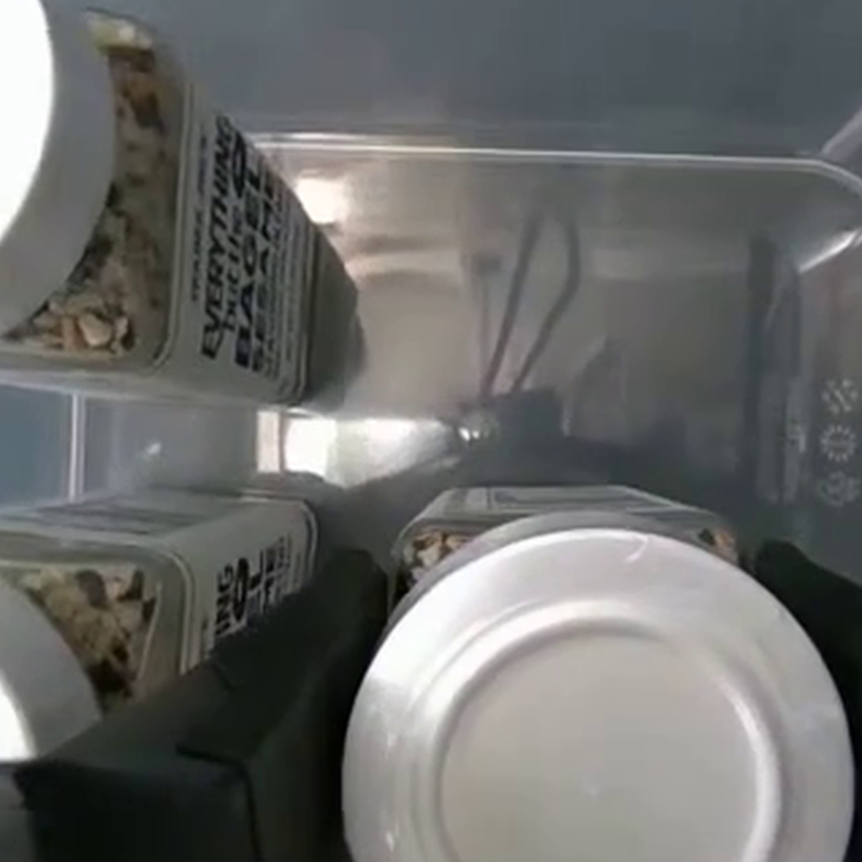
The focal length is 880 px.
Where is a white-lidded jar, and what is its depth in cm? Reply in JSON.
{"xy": [597, 730], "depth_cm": 7.3}
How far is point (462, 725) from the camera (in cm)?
7.3
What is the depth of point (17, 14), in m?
0.074
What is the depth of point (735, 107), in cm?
17.1
